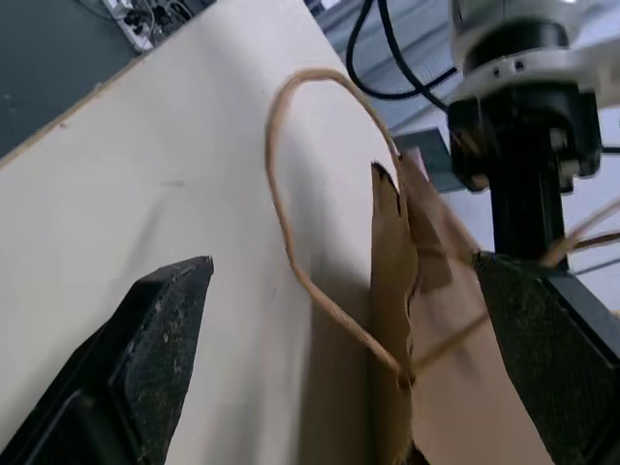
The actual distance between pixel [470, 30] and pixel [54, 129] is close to 20 centimeters.
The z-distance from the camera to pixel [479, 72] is 19 centimeters.
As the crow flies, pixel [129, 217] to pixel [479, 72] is 17 centimeters.
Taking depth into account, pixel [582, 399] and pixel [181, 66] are 23 centimeters apart.
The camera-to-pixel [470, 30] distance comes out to 20 centimeters.
